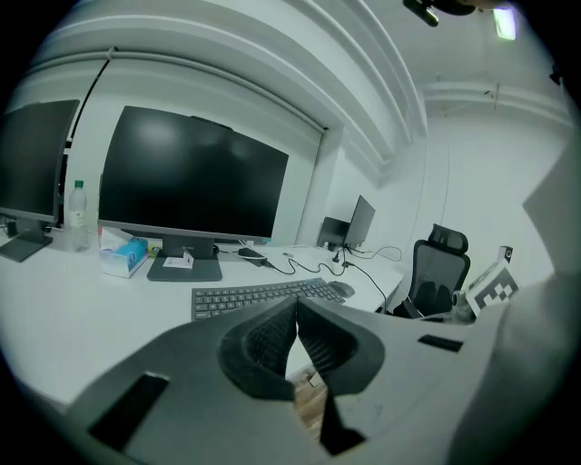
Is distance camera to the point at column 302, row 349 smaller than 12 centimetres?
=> no
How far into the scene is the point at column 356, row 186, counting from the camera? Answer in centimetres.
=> 125.8
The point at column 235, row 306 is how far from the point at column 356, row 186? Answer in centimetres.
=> 138.2
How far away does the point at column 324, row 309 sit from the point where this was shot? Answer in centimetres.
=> 8.2
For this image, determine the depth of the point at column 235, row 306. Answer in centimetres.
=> 26.5
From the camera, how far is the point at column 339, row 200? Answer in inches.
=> 44.5
